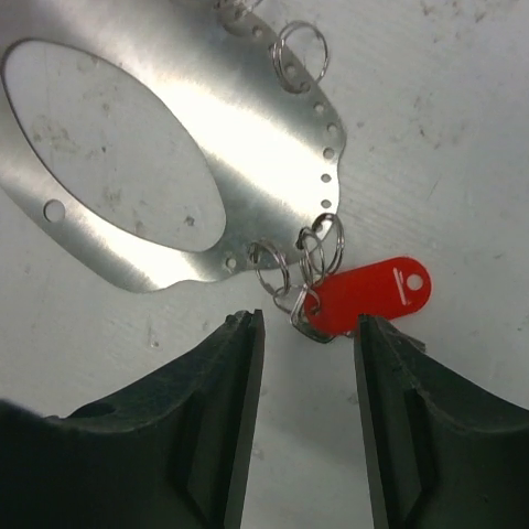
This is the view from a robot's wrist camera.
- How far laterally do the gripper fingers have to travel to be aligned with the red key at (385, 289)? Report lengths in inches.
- right 1.1 inches
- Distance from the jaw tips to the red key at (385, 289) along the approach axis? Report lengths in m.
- approximately 0.028 metres
